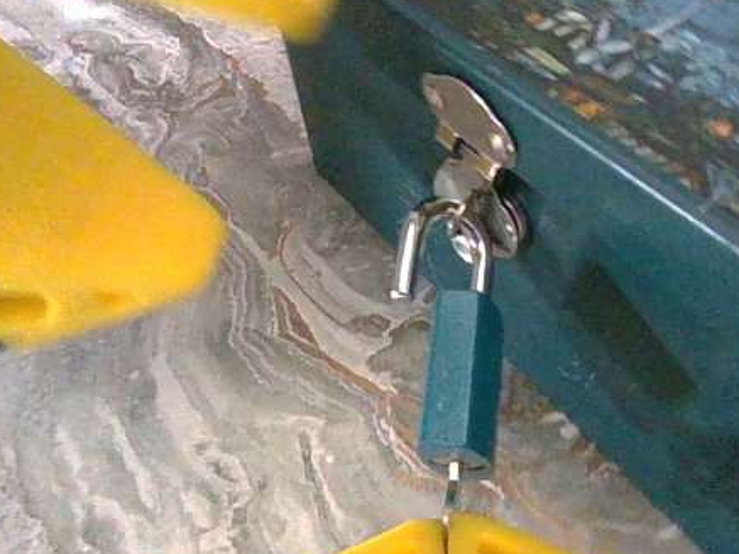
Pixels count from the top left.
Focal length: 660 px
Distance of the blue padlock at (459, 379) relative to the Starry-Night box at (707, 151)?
Approximately 4.5 cm.
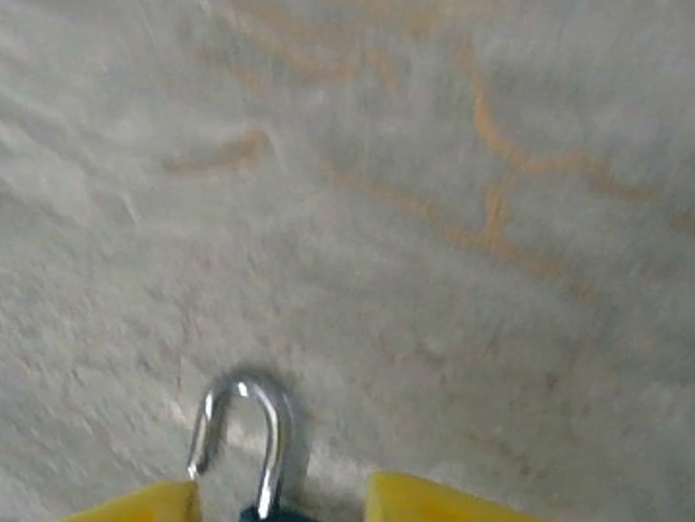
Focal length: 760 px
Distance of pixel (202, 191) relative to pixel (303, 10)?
Approximately 3.8 cm.
